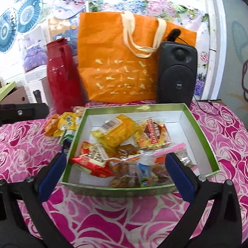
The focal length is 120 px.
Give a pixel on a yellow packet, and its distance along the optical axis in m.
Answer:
(118, 131), 0.236 m

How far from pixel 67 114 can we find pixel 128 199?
11.67 inches

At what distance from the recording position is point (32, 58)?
1.253 feet

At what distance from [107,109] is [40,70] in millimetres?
444

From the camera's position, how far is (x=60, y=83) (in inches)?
14.38

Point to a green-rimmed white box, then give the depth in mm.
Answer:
(204, 137), 208 mm

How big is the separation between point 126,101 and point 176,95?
0.184m

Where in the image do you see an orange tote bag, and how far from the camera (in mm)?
[129,57], 341 mm

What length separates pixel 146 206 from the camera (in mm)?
176

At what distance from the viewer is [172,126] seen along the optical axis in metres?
0.329

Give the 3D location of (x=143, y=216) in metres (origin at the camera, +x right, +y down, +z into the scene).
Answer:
(0.039, 0.164, 0.158)

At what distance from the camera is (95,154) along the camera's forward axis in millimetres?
214

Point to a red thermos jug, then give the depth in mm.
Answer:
(61, 76), 352 mm

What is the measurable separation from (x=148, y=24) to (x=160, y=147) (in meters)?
0.375

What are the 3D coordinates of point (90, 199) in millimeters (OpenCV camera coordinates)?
(-61, 147, 188)

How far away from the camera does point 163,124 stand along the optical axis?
28.1 cm

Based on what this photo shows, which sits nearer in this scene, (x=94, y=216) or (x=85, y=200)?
(x=94, y=216)

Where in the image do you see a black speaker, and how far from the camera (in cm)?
(176,74), 28.1 cm

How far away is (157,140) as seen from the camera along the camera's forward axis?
0.257 meters

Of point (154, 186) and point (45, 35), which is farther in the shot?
point (45, 35)

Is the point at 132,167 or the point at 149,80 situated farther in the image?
the point at 149,80

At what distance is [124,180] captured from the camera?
190 millimetres
